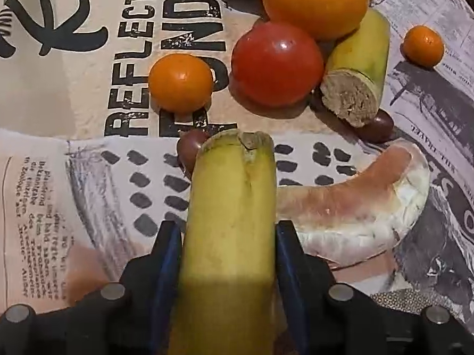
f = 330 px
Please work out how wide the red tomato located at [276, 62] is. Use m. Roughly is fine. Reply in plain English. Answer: The width across the red tomato located at [276, 62] works out to 0.05 m.
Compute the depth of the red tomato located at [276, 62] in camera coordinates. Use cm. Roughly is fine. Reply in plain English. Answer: The distance between the lens and the red tomato located at [276, 62] is 16 cm.
